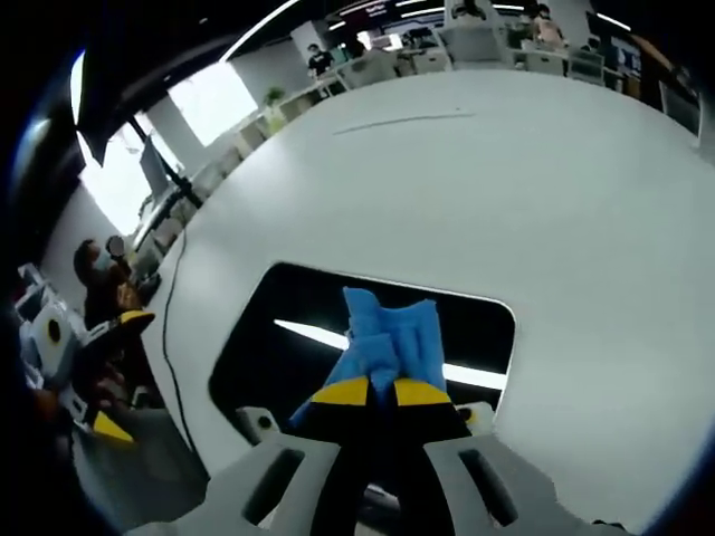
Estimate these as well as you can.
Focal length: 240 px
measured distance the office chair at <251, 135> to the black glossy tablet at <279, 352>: 454.3 centimeters.
